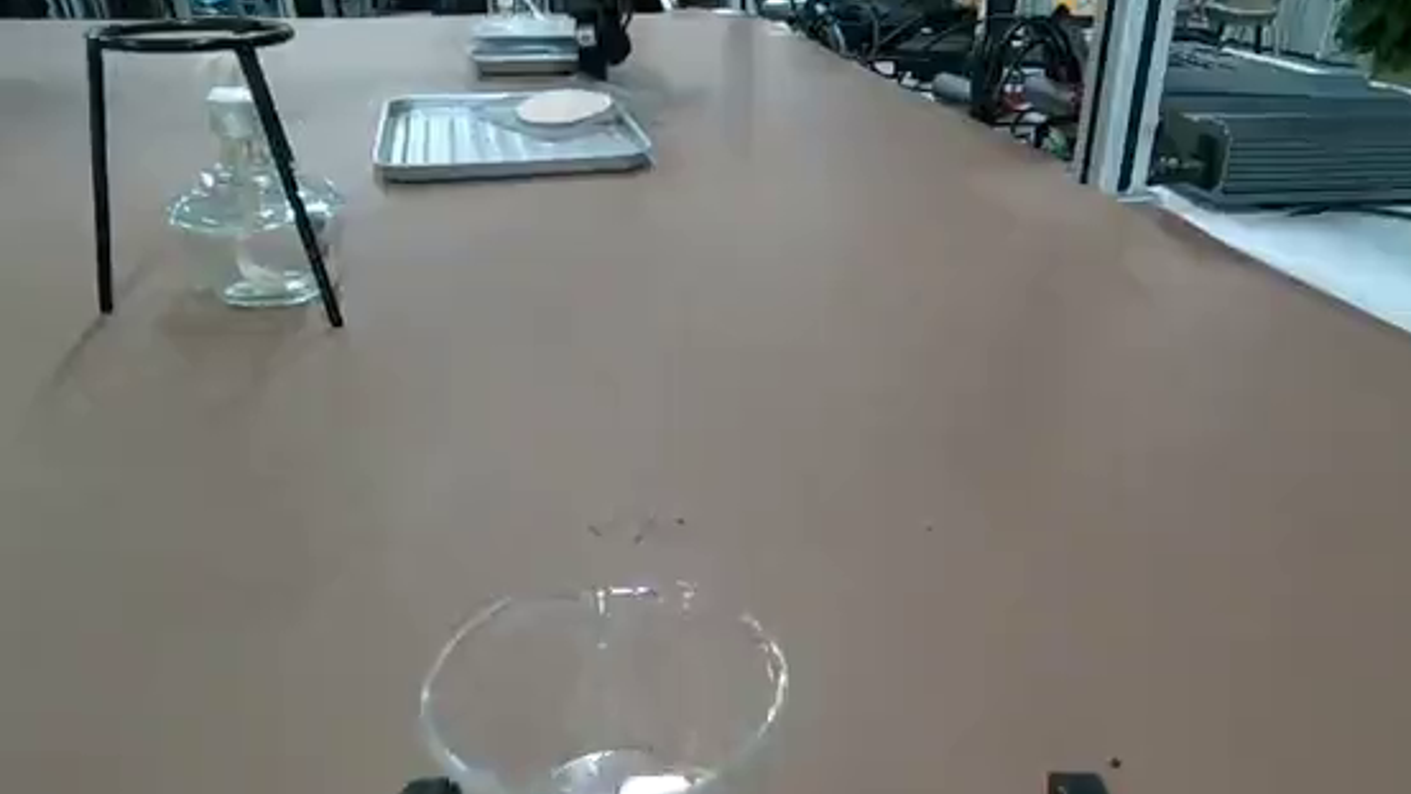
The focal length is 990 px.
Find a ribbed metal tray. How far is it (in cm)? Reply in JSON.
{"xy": [440, 136], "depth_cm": 79.4}
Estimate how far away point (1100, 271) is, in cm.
56.5
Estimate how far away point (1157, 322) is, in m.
0.501
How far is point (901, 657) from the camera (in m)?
0.274
